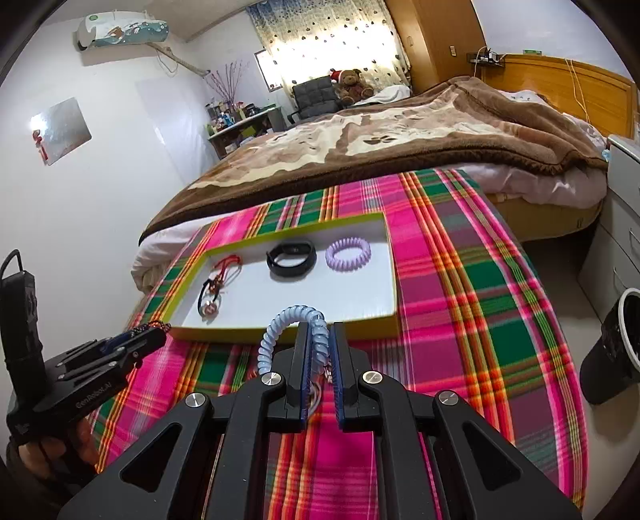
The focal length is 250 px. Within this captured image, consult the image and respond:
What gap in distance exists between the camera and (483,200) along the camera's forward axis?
0.278m

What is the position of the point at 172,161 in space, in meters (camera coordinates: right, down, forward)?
(-1.228, -0.908, 1.671)

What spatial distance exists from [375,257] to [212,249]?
24.8cm

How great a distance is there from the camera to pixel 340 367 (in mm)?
79

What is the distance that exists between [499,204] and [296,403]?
648mm

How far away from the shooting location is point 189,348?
25.9 centimetres

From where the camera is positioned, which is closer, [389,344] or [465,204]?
[389,344]

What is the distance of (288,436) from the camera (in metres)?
0.157

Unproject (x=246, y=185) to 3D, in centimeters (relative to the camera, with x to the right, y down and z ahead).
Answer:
(-25.3, -29.4, 80.7)

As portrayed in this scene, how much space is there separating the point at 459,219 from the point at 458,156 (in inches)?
11.69

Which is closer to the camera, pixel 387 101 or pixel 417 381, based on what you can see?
pixel 417 381

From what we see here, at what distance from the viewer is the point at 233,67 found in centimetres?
192.9

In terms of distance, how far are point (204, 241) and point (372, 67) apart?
8.353ft

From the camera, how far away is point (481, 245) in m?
0.229

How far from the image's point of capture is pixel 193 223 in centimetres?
68.2

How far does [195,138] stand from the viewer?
195.0cm

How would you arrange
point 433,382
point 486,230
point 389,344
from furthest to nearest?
point 486,230 > point 389,344 > point 433,382

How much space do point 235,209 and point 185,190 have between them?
47.5 cm

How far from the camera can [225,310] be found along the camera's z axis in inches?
11.29

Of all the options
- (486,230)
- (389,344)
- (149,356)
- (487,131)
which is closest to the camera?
(389,344)

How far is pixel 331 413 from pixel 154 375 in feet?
0.763

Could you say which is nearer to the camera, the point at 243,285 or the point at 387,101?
the point at 243,285

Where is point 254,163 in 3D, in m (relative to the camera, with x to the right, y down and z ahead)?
(-0.287, -0.473, 1.008)
